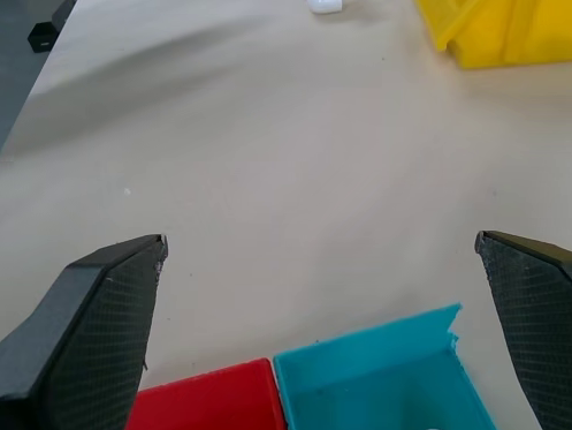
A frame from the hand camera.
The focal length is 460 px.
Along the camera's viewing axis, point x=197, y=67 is 0.407 m out.
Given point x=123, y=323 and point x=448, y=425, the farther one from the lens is point x=448, y=425.
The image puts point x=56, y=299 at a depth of 0.069 m.
